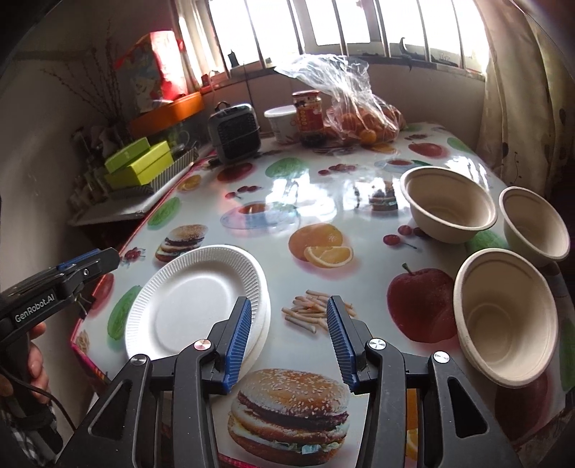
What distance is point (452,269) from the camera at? Looks like 19.0 cm.
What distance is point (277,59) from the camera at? Looks like 56.4 cm.
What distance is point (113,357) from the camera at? Looks like 18.9 cm.
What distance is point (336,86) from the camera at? Looks like 43.0 cm.
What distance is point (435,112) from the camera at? Looks like 51.0 cm.
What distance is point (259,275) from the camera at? Looks like 20.4 cm.
